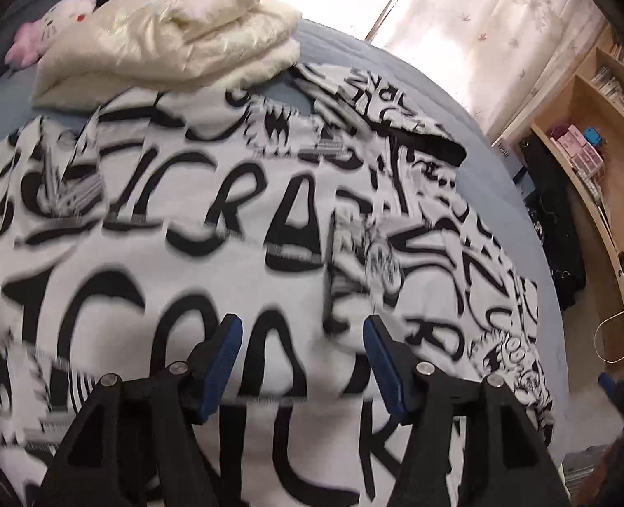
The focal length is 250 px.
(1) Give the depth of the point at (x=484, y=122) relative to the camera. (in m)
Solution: 1.128 m.
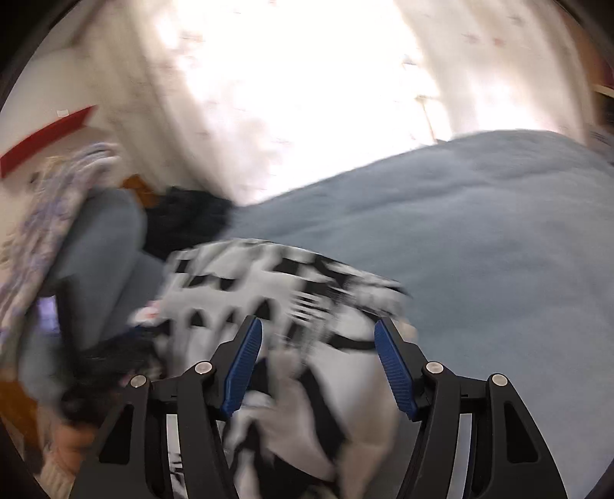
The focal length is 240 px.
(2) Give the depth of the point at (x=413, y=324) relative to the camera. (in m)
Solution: 0.308 m.
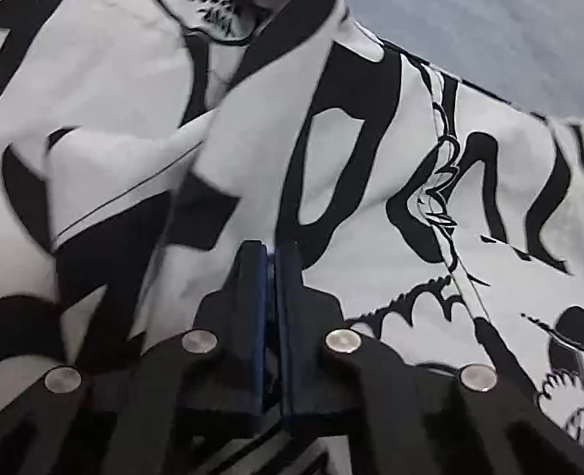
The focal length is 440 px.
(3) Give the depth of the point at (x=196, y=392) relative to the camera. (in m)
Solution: 0.071 m.
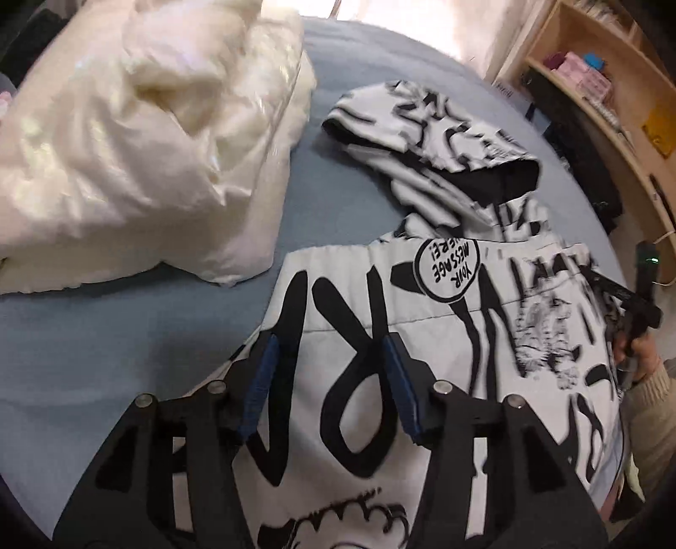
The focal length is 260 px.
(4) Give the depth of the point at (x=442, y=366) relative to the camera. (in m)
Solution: 0.129 m.
